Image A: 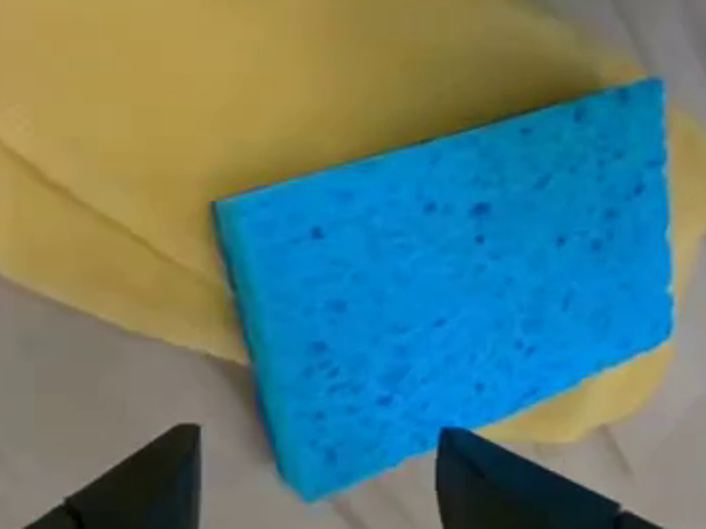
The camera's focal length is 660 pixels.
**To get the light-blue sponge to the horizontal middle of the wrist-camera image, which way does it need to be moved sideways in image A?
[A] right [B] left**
B

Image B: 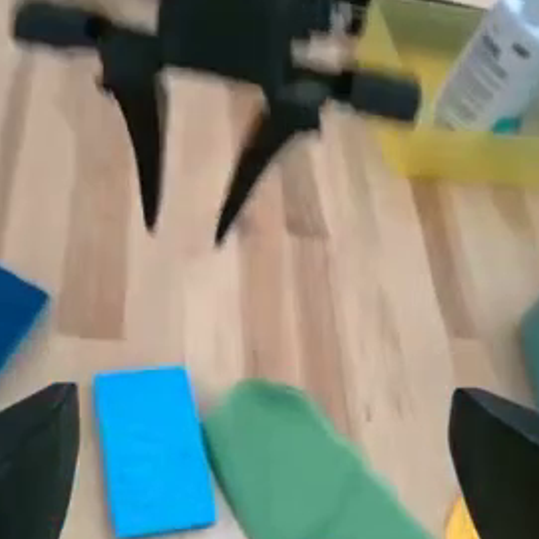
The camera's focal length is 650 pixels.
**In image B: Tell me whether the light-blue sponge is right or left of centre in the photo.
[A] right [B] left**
B

